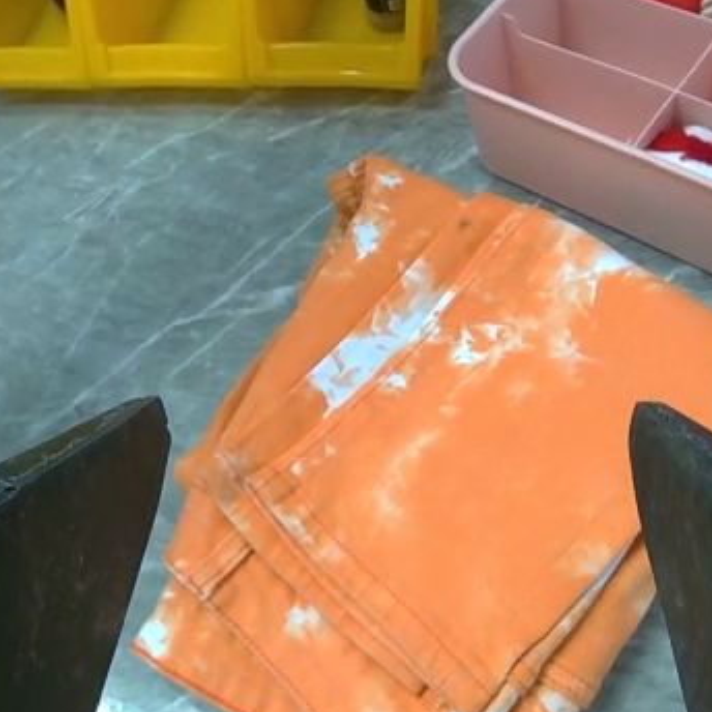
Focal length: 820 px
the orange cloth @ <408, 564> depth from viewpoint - 367 mm
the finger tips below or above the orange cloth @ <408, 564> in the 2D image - above
